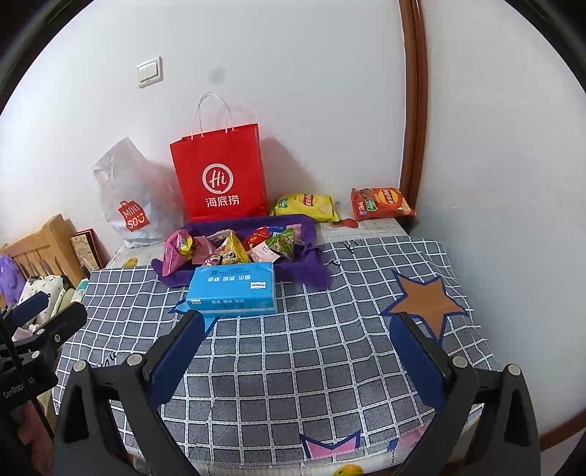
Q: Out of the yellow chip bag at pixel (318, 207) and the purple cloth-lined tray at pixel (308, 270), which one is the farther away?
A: The yellow chip bag is the more distant one.
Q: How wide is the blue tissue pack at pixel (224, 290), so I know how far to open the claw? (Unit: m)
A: Around 0.093 m across.
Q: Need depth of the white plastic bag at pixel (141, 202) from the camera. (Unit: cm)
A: Its depth is about 49.1 cm.
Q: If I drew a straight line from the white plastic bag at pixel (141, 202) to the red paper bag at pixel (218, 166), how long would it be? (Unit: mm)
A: approx 238 mm
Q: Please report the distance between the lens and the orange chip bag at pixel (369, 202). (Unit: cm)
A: Roughly 64.3 cm.
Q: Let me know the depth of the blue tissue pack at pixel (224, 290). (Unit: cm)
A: Maybe 36.3 cm.
